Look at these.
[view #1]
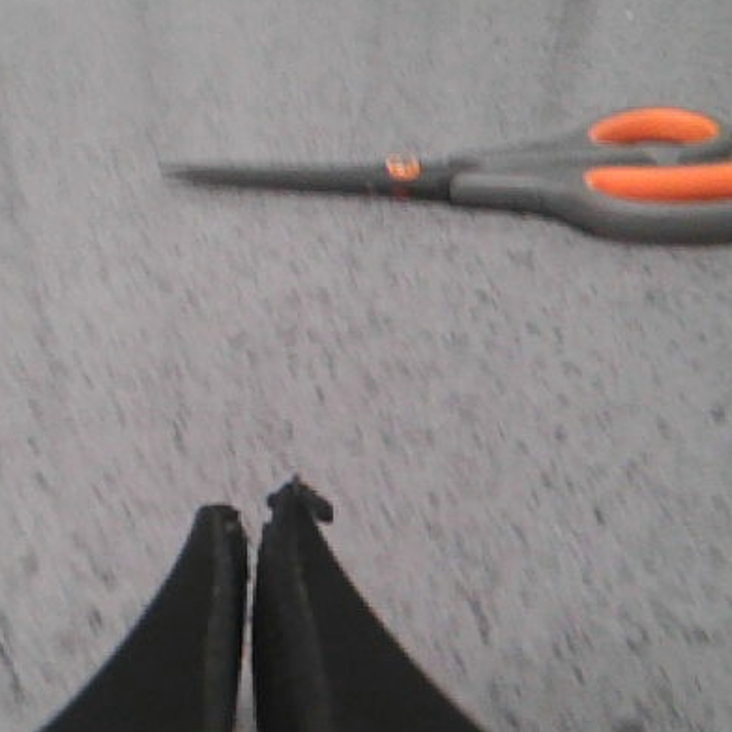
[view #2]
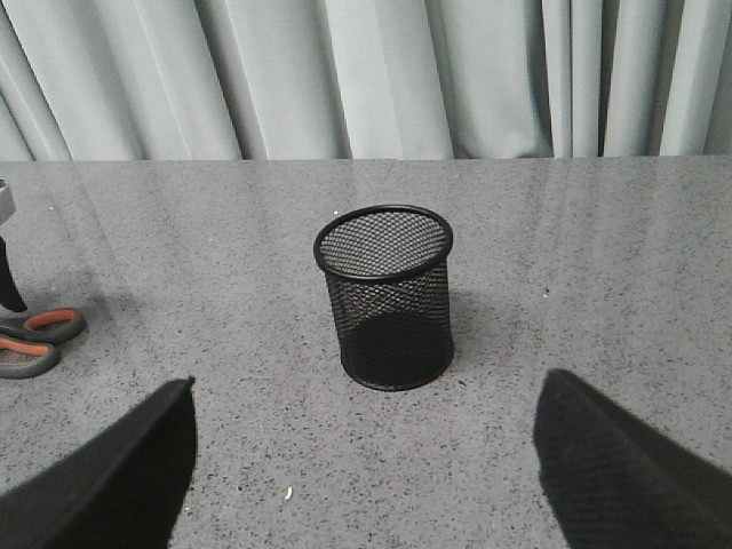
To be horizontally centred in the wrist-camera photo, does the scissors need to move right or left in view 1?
left
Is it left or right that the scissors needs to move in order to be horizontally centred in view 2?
right
